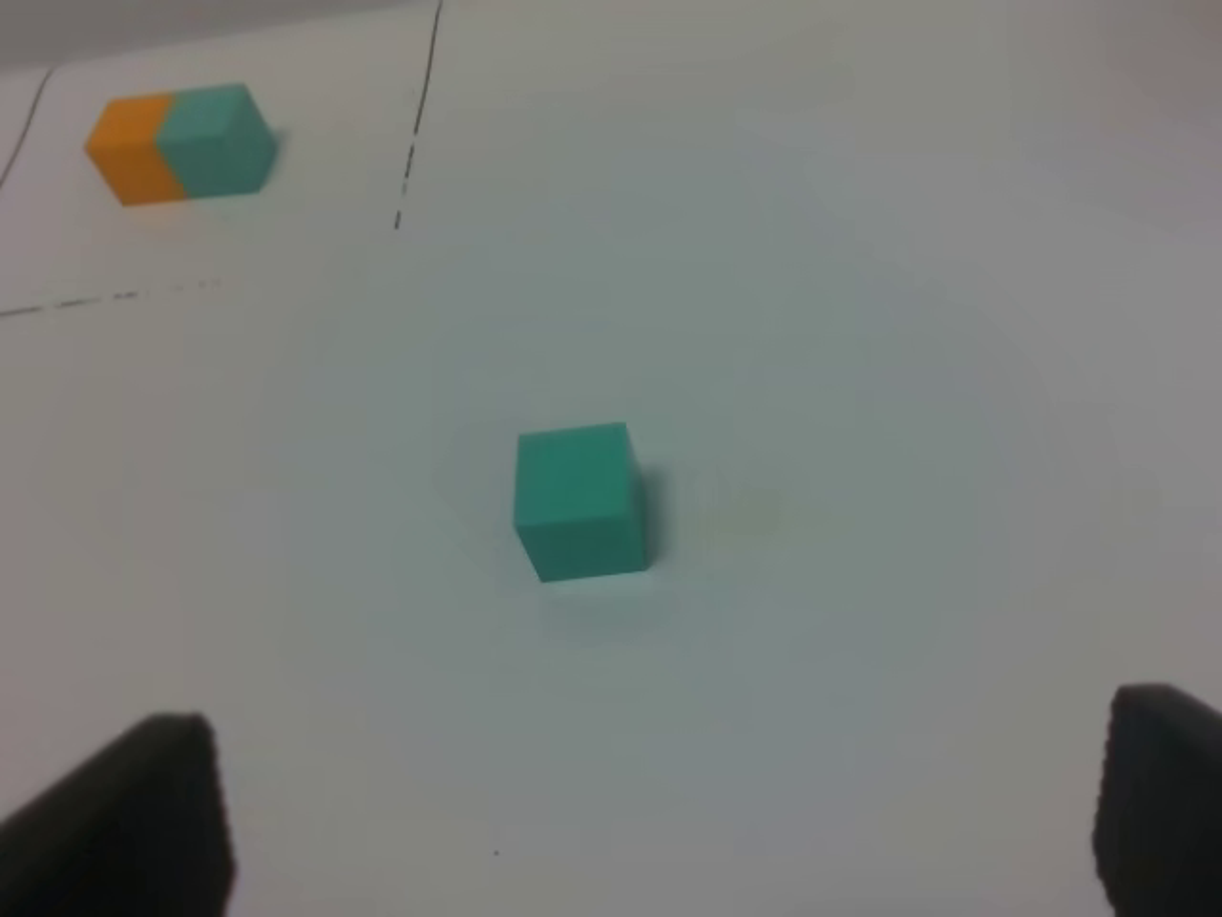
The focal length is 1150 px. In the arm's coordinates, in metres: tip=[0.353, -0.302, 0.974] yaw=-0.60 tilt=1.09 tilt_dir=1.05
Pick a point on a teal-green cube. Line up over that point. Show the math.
Teal-green cube: pixel (579, 497)
Where the gripper would land: below the image
Gap right in the image ≈ -0.045 m
Gap up in the image ≈ 0.198 m
Image right, in the arm's axes = (cos(yaw), sin(yaw)) = (cos(-0.60), sin(-0.60)) = (0.825, -0.565)
Image up, in the arm's axes = (-sin(yaw), cos(yaw)) = (0.565, 0.825)
Move = gap right × image right + gap up × image up = -0.045 × (0.825, -0.565) + 0.198 × (0.565, 0.825) = (0.075, 0.189) m
New position = tip + move = (0.353, -0.302) + (0.075, 0.189) = (0.428, -0.113) m
Distance to move = √(0.075² + 0.189²) = 0.203 m
Lined up to begin with (within 0.02 m)? 0.203 ≥ 0.02, so no
